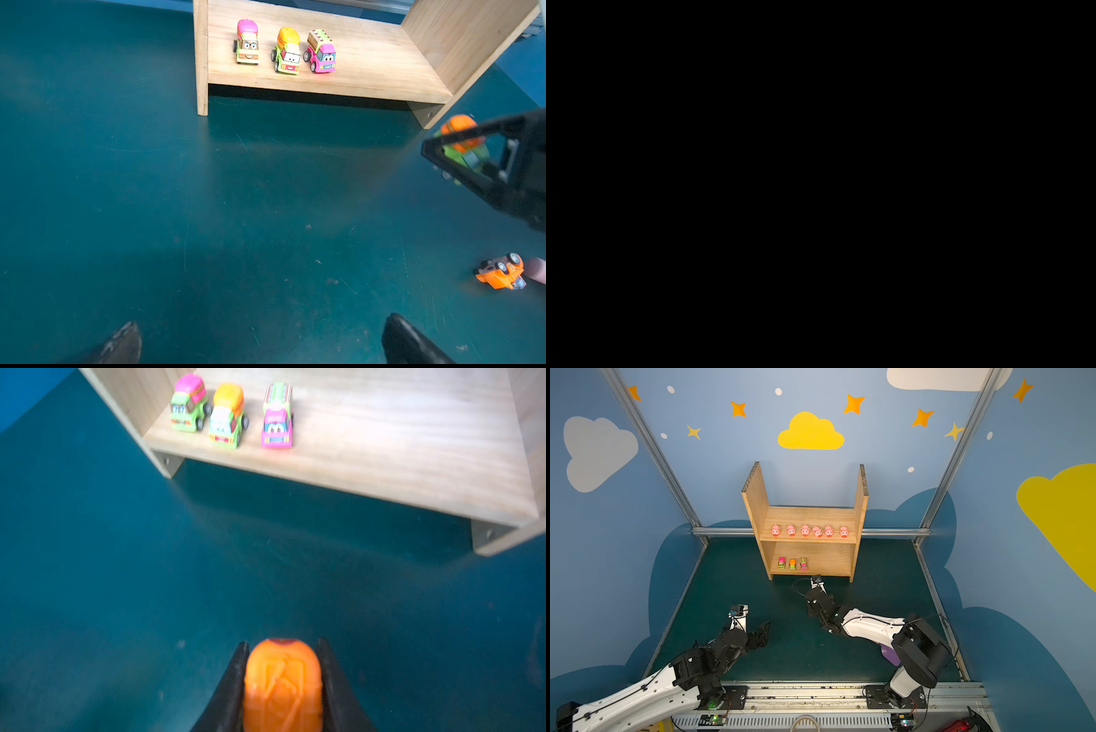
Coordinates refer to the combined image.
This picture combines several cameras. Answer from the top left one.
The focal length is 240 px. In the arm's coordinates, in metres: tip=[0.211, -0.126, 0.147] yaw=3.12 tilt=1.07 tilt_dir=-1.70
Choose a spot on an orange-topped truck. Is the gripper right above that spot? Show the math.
Orange-topped truck: at (458, 124)
Going straight down, the gripper lands at: (226, 349)
Offset right in the picture ≈ 0.172 m
Offset up in the picture ≈ 0.144 m
Picture right, in the arm's axes = (cos(yaw), sin(yaw)) = (cos(3.12), sin(3.12)) = (-1.000, 0.022)
Picture up, in the arm's axes = (-sin(yaw), cos(yaw)) = (-0.022, -1.000)
Move = offset right × picture right + offset up × picture up = 0.172 × (-1.000, 0.022) + 0.144 × (-0.022, -1.000) = (-0.175, -0.140) m
Goal = tip + move = (0.211, -0.126) + (-0.175, -0.140) = (0.036, -0.266) m
Length of the move = √((-0.175)² + (-0.140)²) = 0.224 m
Lined up (within 0.02 m)? 0.224 ≥ 0.02, so no
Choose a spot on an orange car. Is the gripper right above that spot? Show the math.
Orange car: at (501, 271)
Going straight down, the gripper lands at: (226, 349)
Offset right in the picture ≈ 0.301 m
Offset up in the picture ≈ 0.068 m
Picture right, in the arm's axes = (cos(yaw), sin(yaw)) = (cos(3.12), sin(3.12)) = (-1.000, 0.022)
Picture up, in the arm's axes = (-sin(yaw), cos(yaw)) = (-0.022, -1.000)
Move = offset right × picture right + offset up × picture up = 0.301 × (-1.000, 0.022) + 0.068 × (-0.022, -1.000) = (-0.302, -0.061) m
Goal = tip + move = (0.211, -0.126) + (-0.302, -0.061) = (-0.091, -0.187) m
Length of the move = √((-0.302)² + (-0.061)²) = 0.308 m
Lined up (within 0.02 m)? 0.308 ≥ 0.02, so no
